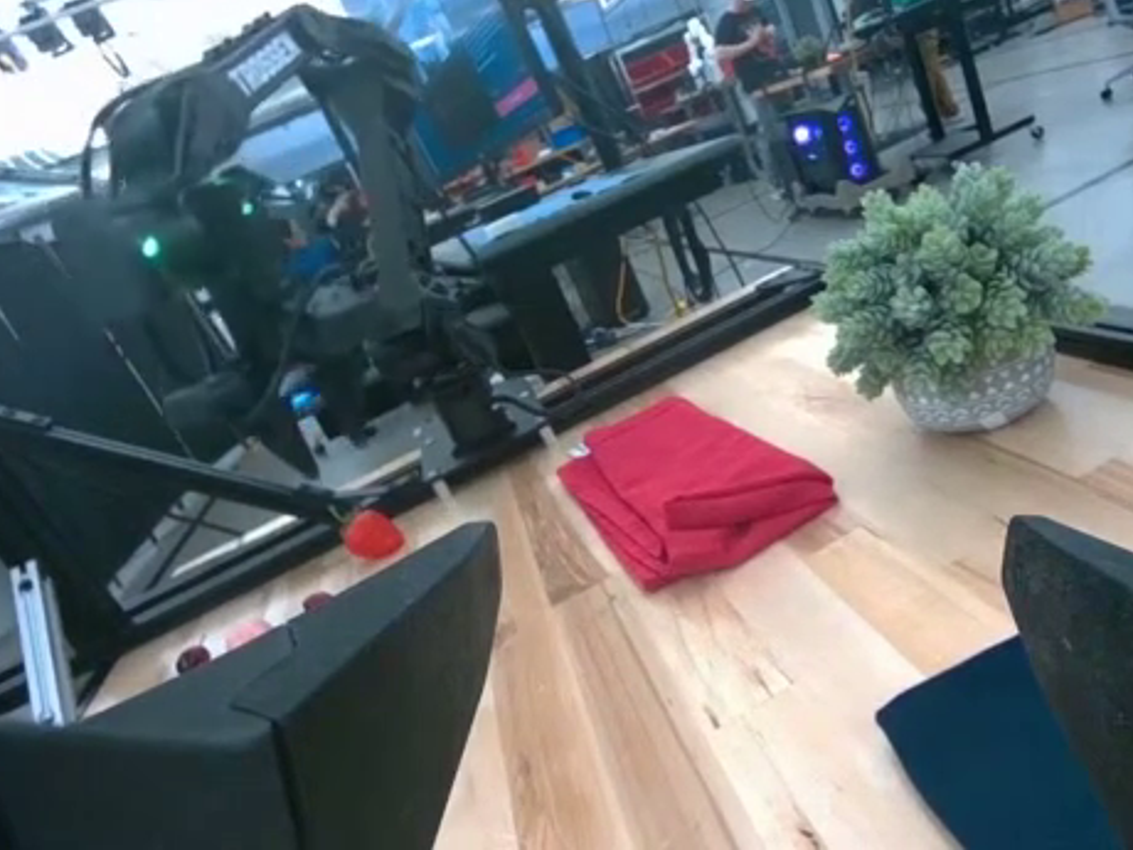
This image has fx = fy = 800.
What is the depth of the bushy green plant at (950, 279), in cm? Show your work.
Actual size ≈ 13.2 cm
Endpoints: (823, 319), (1070, 243)
Size in the image = √((1070 - 823)² + (319 - 243)²) = 258 px
Distance = focal length · actual size / size in the image = 800 · 13.2 / 258 = 40.9 cm
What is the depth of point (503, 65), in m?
1.040
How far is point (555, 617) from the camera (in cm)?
47.5
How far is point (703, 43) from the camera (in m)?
4.108
